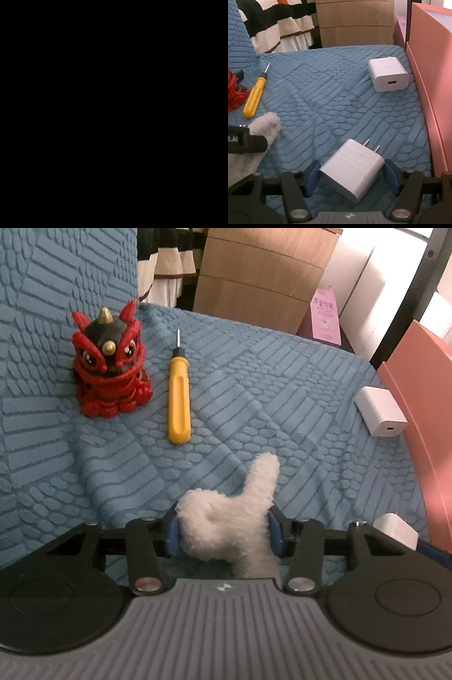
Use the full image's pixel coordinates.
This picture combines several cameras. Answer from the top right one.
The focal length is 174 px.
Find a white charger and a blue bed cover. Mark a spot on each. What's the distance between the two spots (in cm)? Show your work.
White charger: pixel (352, 169), depth ≈ 12.9 cm
Blue bed cover: pixel (324, 99), depth ≈ 25.5 cm
Offset in the image plane ≈ 8.2 cm
Depth offset = 25.5 - 12.9 = 12.6 cm
Straight-line distance = sqrt(offset in the image plane^2 + depth offset^2) = sqrt(8.2^2 + 12.6^2) = 15.0 cm
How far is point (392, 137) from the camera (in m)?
0.197
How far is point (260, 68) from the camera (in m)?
0.339
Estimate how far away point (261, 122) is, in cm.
18.5
